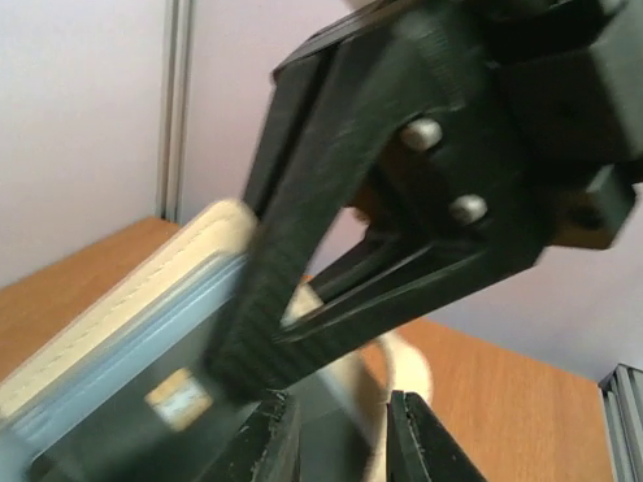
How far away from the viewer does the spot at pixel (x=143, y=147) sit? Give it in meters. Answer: 0.771
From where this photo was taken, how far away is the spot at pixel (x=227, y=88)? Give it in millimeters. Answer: 751
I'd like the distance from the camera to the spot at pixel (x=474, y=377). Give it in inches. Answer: 24.3
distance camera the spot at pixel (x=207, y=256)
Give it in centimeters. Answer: 10.5
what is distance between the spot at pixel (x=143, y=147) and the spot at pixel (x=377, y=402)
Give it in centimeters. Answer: 72.3
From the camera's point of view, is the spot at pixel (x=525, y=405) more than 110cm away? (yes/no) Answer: no
